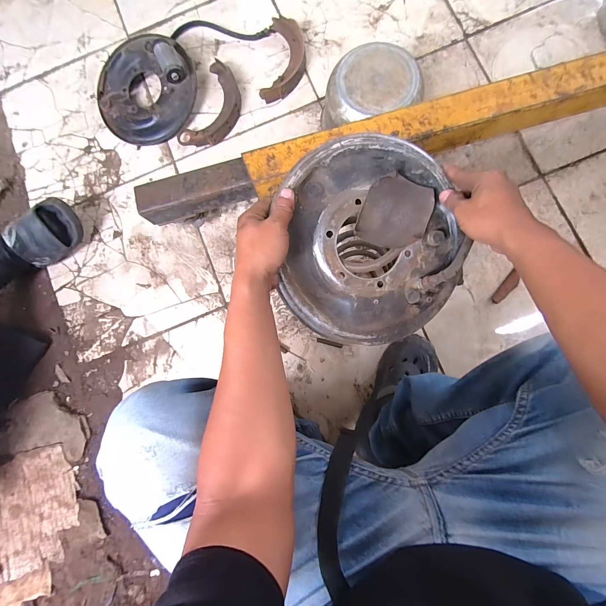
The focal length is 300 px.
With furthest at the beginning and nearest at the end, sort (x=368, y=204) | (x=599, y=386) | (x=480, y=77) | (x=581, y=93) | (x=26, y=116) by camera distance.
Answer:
(x=26, y=116) > (x=480, y=77) > (x=581, y=93) > (x=368, y=204) > (x=599, y=386)

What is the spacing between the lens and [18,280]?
2.393 feet

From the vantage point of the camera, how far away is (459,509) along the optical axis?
321 millimetres

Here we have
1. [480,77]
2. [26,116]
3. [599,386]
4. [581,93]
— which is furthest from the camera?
[26,116]

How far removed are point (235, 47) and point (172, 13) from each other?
0.661 ft

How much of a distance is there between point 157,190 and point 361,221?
427 mm

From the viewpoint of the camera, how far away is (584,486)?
0.298 metres

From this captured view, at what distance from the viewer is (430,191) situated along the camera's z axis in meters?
0.395

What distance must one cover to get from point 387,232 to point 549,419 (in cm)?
27.8

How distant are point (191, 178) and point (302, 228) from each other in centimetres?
32.5

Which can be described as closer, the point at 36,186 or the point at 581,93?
the point at 581,93

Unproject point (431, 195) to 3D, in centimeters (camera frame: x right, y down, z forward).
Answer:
(16.9, -14.1, 39.6)

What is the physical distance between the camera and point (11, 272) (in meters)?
0.707

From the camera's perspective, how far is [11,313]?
0.755 metres

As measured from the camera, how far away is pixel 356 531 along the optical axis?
313mm

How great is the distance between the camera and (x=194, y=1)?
79.8cm

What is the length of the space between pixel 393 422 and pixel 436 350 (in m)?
0.248

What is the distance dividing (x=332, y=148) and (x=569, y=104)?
530 millimetres

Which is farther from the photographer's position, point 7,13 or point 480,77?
point 7,13

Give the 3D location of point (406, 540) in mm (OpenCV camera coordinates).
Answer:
(107, 247, 313)

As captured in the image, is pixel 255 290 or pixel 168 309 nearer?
pixel 255 290

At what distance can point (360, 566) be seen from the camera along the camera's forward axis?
0.304 meters

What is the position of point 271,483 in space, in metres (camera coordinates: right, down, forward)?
(-0.026, 0.153, 0.255)
